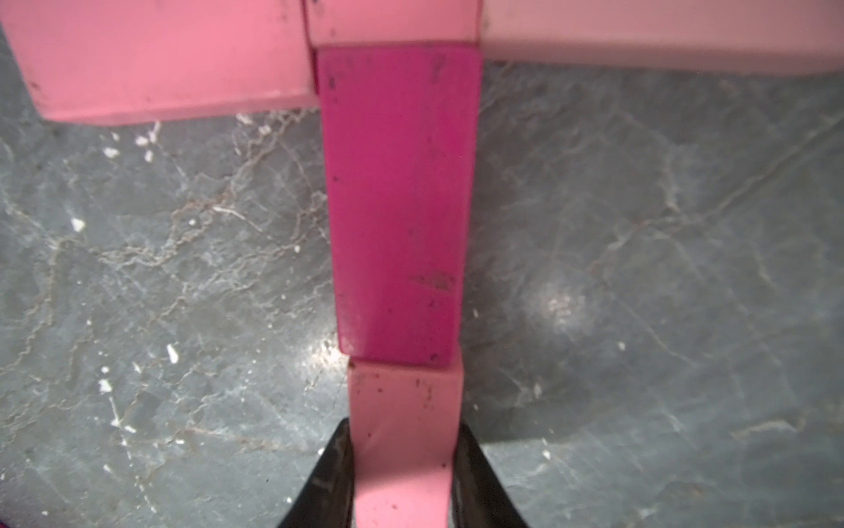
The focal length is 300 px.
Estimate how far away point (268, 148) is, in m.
0.072
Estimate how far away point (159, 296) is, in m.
0.092
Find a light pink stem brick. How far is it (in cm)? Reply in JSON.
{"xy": [405, 397], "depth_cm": 7.5}
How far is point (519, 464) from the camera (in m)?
0.097
